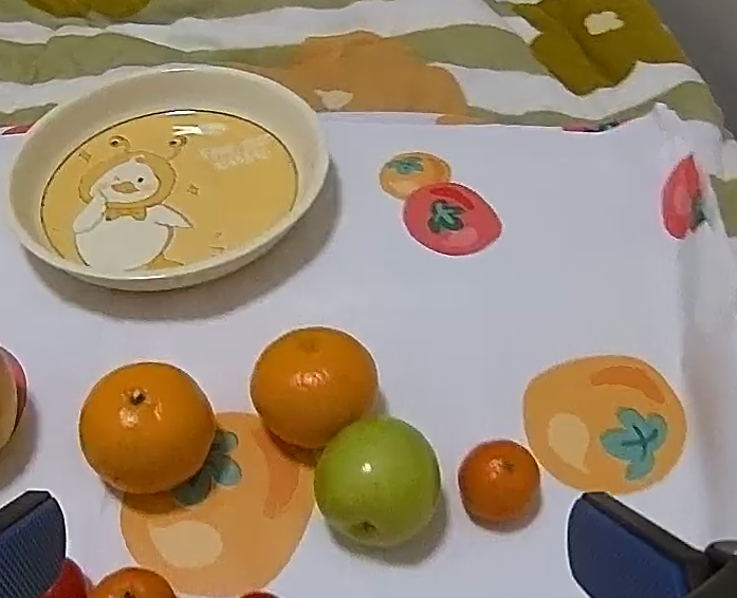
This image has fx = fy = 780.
Estimate how far from the lens the white cloth at (510,319) is. Answer in a sentence.

In camera coordinates, the white cloth at (510,319) has a depth of 429 mm.

I'd like to know which is nearer the camera: the spot at pixel (52,165) or the spot at pixel (721,184). Answer in a sentence.

Between the spot at pixel (52,165) and the spot at pixel (721,184), the lens is nearest to the spot at pixel (52,165).

What's the distance between the green fruit at (380,480) and the white cloth at (510,319)? Answer in a sentence.

In the real scene, the green fruit at (380,480) and the white cloth at (510,319) are separated by 150 mm, point to point.

distance from camera to the spot at pixel (426,419)? Answer in a sentence.

The camera sees the spot at pixel (426,419) at a depth of 386 mm.

Find the real distance, not the image one, between the spot at pixel (721,184) and the duck plate at (171,182). Answer in a sentence.

Between the spot at pixel (721,184) and the duck plate at (171,182), the distance is 543 mm.

